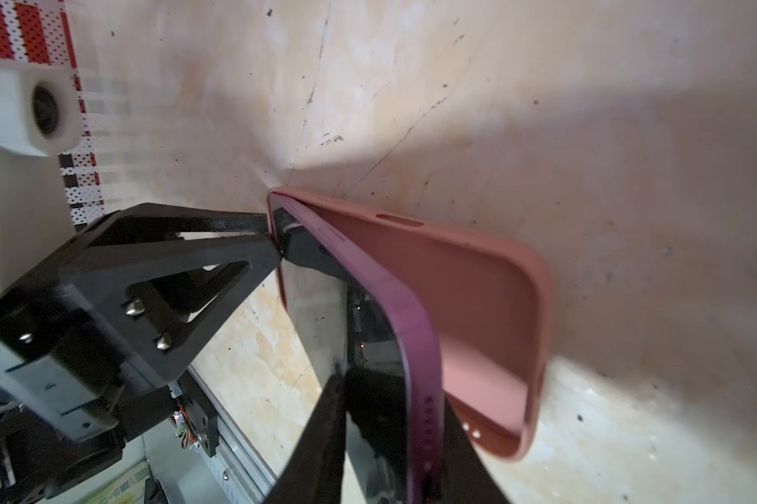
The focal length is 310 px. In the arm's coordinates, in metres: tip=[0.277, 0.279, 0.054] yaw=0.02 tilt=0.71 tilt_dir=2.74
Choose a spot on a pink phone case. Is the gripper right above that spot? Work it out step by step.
Pink phone case: pixel (427, 440)
Going straight down, the gripper lands at: (445, 335)
Gap right in the picture ~ 0.028 m (as if seen from straight overhead; perspective puts the point's pixel left of the landing spot)
Gap up in the picture ~ 0.019 m (as if seen from straight overhead; perspective puts the point's pixel below the landing spot)
Picture right, in the arm's axes = (cos(yaw), sin(yaw)) = (cos(0.02), sin(0.02)) = (1.000, 0.020)
Picture up, in the arm's axes = (-sin(yaw), cos(yaw)) = (-0.020, 1.000)
Move = gap right * picture right + gap up * picture up = 0.028 * (1.000, 0.020) + 0.019 * (-0.020, 1.000) = (0.028, 0.020) m
New position = tip + move = (0.277, 0.279) + (0.028, 0.020) = (0.305, 0.299) m
Length of the move = sqrt(0.028**2 + 0.020**2) = 0.034 m
Lined up (within 0.02 m)? 0.034 >= 0.02, so no
